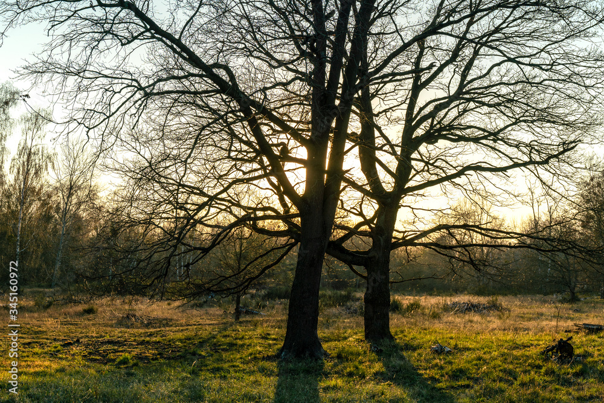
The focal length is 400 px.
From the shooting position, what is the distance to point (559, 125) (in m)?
9.35

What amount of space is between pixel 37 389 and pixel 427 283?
38818mm

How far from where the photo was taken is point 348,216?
1164 centimetres

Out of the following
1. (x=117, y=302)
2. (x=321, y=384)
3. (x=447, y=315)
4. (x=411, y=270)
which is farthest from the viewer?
(x=411, y=270)

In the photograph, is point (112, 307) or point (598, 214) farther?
point (112, 307)

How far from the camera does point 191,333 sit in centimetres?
1298

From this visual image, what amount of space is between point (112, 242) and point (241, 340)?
478 centimetres

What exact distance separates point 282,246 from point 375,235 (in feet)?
8.27

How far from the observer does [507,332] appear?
11.5 metres

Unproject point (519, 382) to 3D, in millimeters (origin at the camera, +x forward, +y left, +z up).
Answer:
(6504, -3555, -2959)

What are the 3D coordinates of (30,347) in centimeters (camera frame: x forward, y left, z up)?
(1062, 724, -388)

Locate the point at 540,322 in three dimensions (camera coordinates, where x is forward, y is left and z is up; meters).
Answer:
(14.83, -8.87, -4.52)

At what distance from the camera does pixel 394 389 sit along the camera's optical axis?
632 centimetres

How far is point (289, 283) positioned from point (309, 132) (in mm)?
23252

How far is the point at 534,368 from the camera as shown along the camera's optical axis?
734 cm

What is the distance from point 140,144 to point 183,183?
59.7 inches

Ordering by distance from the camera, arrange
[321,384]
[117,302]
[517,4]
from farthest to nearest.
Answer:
[117,302]
[517,4]
[321,384]

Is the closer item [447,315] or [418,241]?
[418,241]

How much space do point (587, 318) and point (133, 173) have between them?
1889 cm

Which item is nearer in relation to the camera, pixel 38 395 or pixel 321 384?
pixel 38 395

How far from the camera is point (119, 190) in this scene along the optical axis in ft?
26.8

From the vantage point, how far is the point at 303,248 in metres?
8.79

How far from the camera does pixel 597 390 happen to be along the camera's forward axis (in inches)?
238
